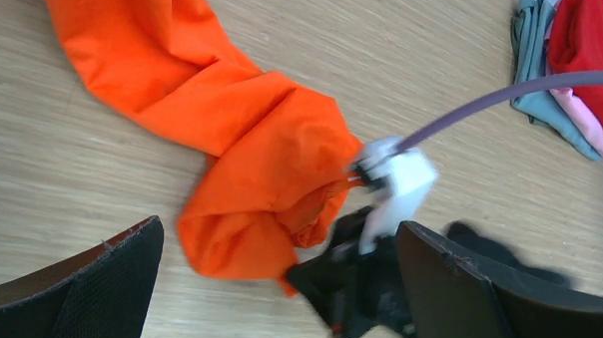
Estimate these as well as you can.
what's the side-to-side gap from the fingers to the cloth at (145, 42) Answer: 11.5 cm left.
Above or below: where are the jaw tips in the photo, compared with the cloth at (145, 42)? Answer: Below.
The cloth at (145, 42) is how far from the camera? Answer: 32.1 cm.
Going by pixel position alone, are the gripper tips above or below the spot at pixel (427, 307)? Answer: Above.
